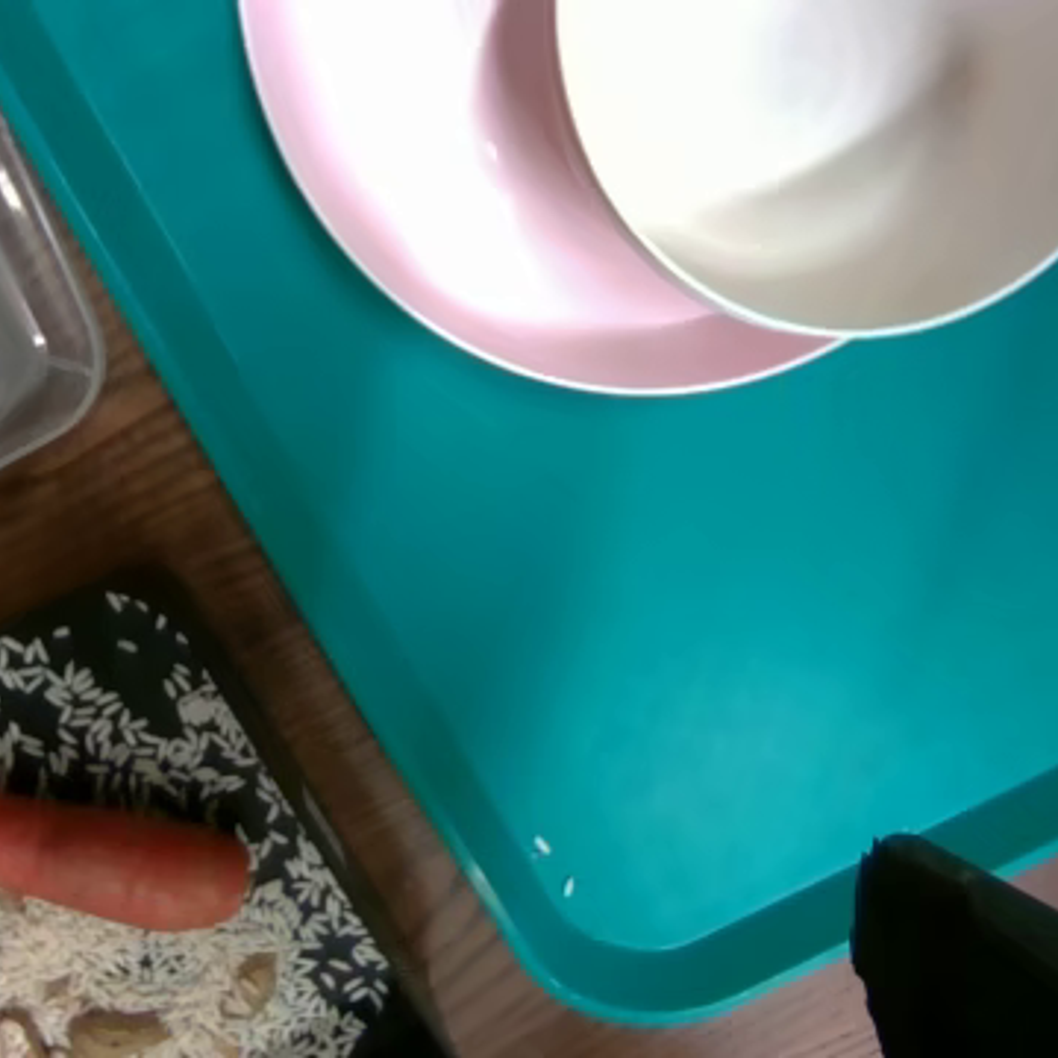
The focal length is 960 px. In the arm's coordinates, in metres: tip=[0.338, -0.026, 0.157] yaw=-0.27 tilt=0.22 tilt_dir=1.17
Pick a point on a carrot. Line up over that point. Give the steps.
Carrot: at (151, 871)
Going straight down, the gripper lands at: (385, 515)
Gap right in the image ≈ -0.060 m
Gap up in the image ≈ -0.087 m
Image right, in the arm's axes = (cos(yaw), sin(yaw)) = (cos(-0.27), sin(-0.27)) = (0.964, -0.267)
Image up, in the arm's axes = (-sin(yaw), cos(yaw)) = (0.267, 0.964)
Move = gap right · image right + gap up · image up = -0.060 · (0.964, -0.267) + (-0.087) · (0.267, 0.964) = (-0.081, -0.068) m
Target = tip + move = (0.338, -0.026) + (-0.081, -0.068) = (0.257, -0.094) m
Length of the move = √((-0.081)² + (-0.068)²) = 0.106 m
Lined up to begin with (within 0.02 m)? 0.106 ≥ 0.02, so no
